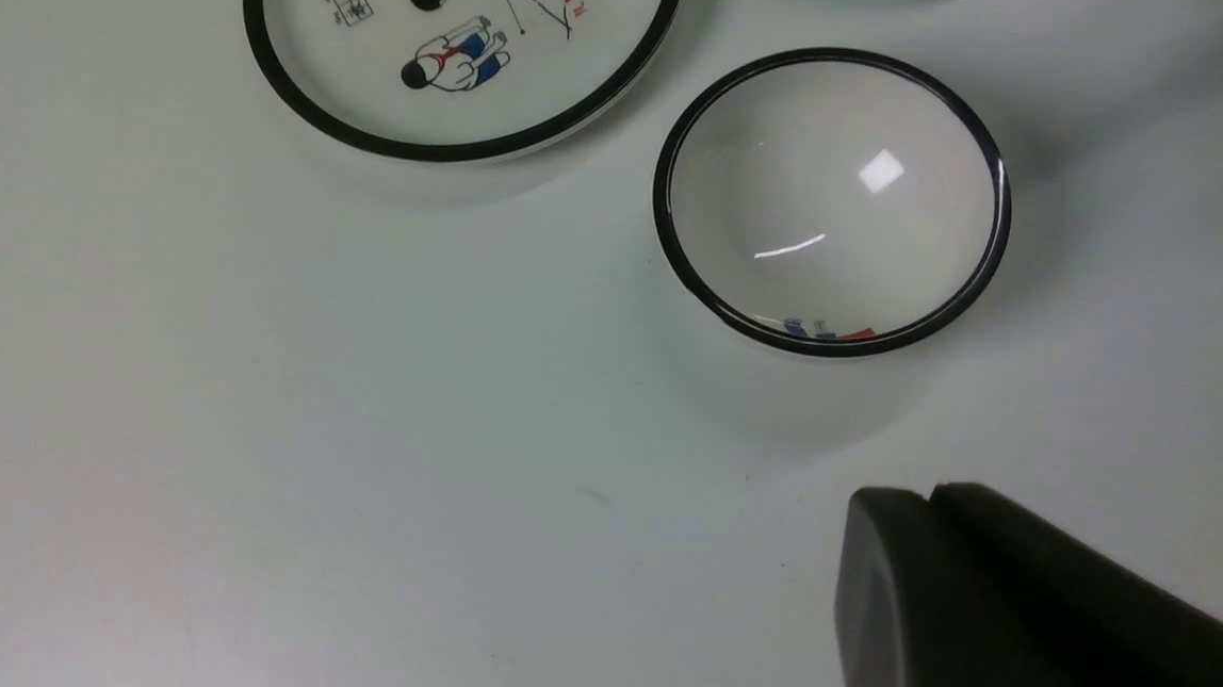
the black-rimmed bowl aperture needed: 0.116 m.
